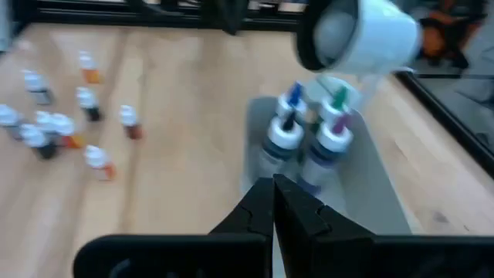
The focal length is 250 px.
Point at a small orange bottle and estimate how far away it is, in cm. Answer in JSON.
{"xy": [88, 65], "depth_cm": 37.2}
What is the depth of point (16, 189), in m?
0.264
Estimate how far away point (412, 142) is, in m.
0.393
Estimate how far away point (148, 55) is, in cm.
46.0
